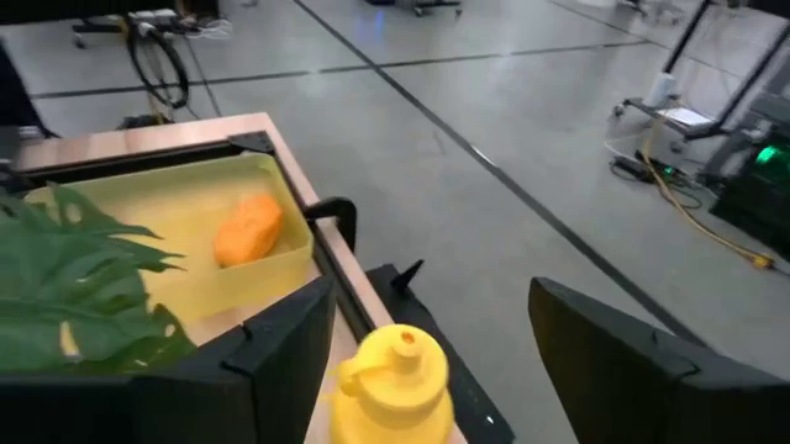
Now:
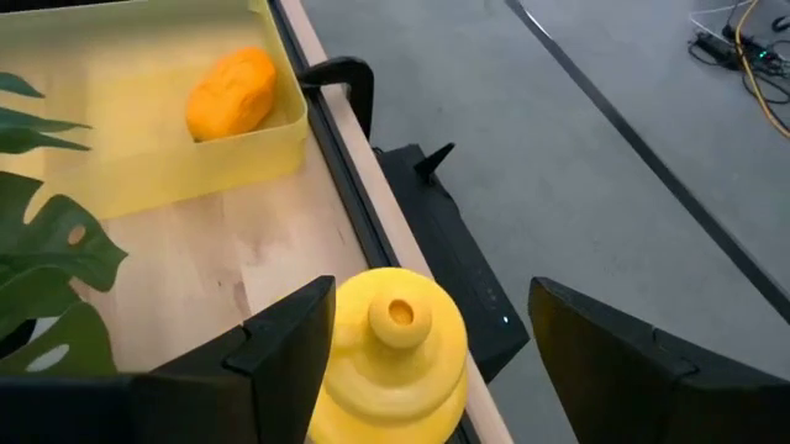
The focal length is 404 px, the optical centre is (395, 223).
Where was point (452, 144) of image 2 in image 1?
[422, 260]
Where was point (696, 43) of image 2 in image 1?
[616, 164]
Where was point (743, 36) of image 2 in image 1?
[651, 157]
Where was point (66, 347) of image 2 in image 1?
hidden
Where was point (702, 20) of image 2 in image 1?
[616, 146]
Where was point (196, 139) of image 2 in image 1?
[222, 266]
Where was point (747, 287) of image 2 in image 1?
hidden
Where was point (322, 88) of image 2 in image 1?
[317, 220]
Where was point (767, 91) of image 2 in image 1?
[681, 199]
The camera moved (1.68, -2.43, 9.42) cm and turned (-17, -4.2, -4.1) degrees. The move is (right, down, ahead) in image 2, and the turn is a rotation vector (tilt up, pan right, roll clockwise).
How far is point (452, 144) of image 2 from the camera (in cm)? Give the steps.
Same point in image 1: (422, 260)
Lens distortion: small
With the camera's turn undone = (422, 260) rotated by (17, 4.2, 4.1) degrees = (454, 142)
Shift in x = 454 − 452 = 2 px, too small to triangulate
Depth by eye ≈ 74.9 cm
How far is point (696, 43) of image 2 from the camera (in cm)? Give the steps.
Same point in image 1: (616, 164)
Lens distortion: small
With the camera's turn undone = (616, 164) rotated by (17, 4.2, 4.1) degrees = (688, 46)
Shift in x = 688 − 696 = -8 px, too small to triangulate
Depth by eye ≈ 208.5 cm
